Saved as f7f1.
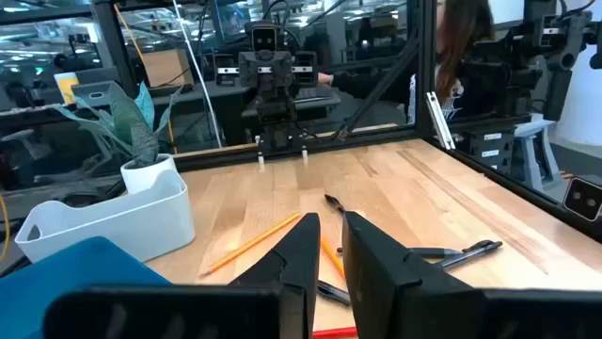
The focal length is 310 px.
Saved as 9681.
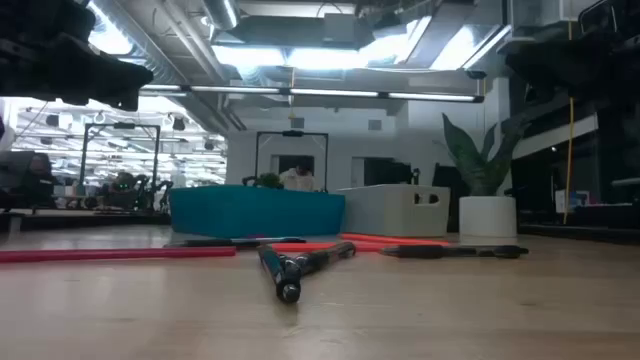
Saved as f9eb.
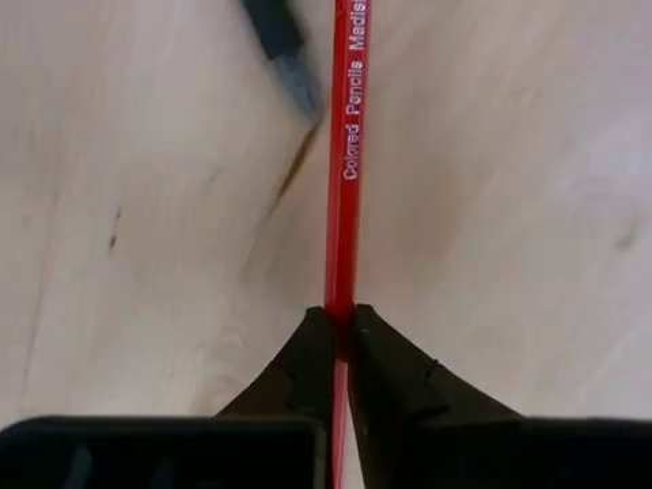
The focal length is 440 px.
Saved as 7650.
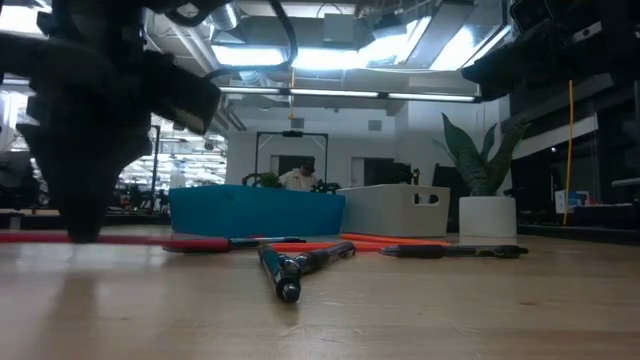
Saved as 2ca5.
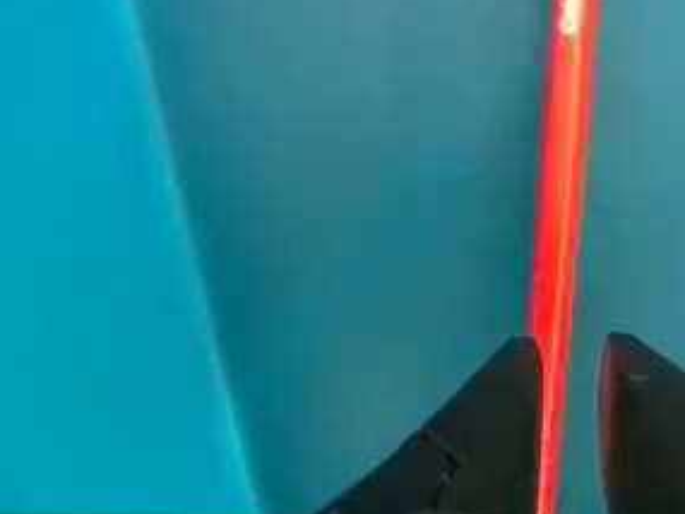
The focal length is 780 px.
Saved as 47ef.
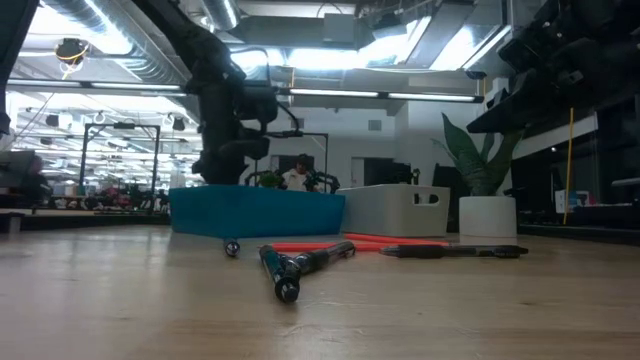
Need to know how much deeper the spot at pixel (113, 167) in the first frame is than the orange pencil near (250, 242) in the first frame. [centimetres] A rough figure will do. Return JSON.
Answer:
{"value_cm": 234}
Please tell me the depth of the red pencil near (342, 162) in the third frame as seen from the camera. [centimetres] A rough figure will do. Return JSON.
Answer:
{"value_cm": 10}
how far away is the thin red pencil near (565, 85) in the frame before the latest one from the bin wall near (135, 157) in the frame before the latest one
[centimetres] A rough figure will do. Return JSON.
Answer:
{"value_cm": 7}
